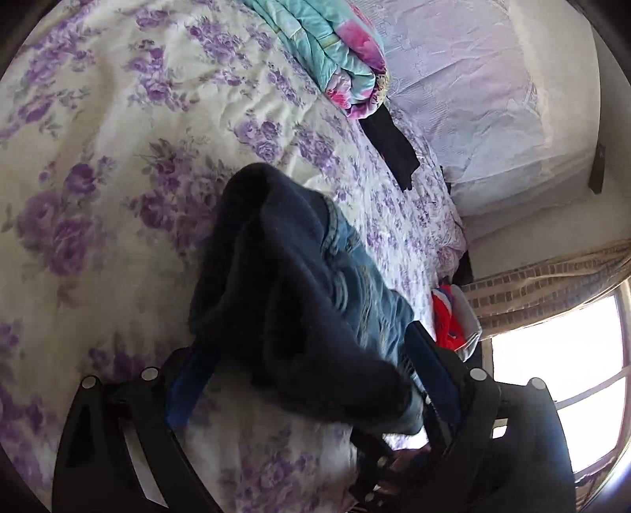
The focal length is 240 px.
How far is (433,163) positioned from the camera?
733 millimetres

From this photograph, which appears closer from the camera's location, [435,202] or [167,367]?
[167,367]

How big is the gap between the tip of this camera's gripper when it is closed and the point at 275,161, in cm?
12.1

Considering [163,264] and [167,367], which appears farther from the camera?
[163,264]

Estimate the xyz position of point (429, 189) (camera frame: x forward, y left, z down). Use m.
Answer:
(0.740, -0.396, -0.241)

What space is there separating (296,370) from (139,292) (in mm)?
67

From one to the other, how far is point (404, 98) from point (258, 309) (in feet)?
2.670

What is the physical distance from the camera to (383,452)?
0.112 meters

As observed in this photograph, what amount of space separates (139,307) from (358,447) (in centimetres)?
14.3

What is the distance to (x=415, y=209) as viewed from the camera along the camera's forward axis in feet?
2.351

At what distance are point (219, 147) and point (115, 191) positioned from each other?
74 mm

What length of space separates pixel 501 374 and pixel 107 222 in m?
1.455

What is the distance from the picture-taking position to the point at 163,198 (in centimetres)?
9.5

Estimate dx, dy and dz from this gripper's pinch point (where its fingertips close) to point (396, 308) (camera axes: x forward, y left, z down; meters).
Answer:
(0.148, -0.101, 0.024)

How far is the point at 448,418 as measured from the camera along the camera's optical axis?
0.059 m

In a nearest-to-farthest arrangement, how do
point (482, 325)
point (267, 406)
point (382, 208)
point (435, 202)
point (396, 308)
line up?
point (267, 406)
point (396, 308)
point (382, 208)
point (435, 202)
point (482, 325)

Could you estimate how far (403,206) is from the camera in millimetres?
562

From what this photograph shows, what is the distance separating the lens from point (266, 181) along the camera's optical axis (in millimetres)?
104

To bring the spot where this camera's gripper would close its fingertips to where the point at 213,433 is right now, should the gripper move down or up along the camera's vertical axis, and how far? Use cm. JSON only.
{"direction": "down", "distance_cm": 4.4}

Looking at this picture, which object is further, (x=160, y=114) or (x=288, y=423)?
(x=288, y=423)

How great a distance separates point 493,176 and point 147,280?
108.6 cm

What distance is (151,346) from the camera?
0.248ft

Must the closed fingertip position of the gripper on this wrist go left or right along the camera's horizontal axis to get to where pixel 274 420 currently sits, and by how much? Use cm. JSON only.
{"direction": "left", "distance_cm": 2.2}

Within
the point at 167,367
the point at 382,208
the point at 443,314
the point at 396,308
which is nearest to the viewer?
the point at 167,367

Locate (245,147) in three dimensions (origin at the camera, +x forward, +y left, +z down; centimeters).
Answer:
(14.9, 4.6, -7.7)

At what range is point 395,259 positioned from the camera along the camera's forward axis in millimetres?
413

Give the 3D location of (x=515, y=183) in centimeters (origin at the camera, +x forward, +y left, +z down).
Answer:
(74.0, -87.5, -33.0)
